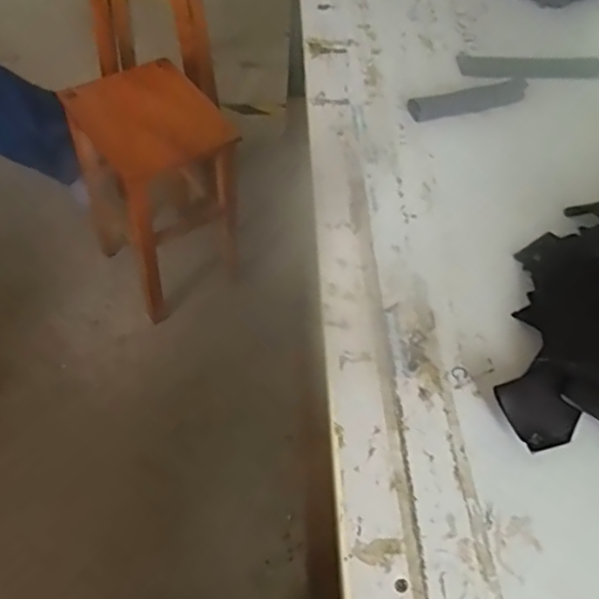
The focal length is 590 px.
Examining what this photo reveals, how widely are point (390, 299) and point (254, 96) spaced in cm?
210.6

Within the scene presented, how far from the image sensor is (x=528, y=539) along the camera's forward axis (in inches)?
15.39

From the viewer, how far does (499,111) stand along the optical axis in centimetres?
67.5

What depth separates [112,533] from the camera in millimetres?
1139

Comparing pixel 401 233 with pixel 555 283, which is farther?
pixel 401 233

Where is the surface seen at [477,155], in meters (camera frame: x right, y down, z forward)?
(0.191, -0.155, 0.635)

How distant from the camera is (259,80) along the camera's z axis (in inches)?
95.09

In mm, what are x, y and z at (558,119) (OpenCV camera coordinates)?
(294, -204, 672)

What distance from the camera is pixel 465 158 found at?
2.075 ft

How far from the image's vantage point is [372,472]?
1.357 ft

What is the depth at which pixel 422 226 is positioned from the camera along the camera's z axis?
1.863 ft

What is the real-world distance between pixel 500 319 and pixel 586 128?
1.008ft

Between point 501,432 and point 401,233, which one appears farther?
point 401,233

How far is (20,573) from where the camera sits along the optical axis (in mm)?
1081

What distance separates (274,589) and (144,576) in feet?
0.796

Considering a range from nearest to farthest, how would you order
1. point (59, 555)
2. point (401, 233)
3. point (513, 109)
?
point (401, 233) → point (513, 109) → point (59, 555)

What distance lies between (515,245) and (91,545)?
3.186 ft

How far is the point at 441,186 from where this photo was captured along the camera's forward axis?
0.604m

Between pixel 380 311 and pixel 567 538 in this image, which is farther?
pixel 380 311

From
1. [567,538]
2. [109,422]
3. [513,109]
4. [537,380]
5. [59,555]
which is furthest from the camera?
[109,422]

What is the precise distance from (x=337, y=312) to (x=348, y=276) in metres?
0.042

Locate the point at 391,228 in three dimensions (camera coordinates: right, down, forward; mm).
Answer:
(87, -67, 560)

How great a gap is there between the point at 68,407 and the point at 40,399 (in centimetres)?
6.4
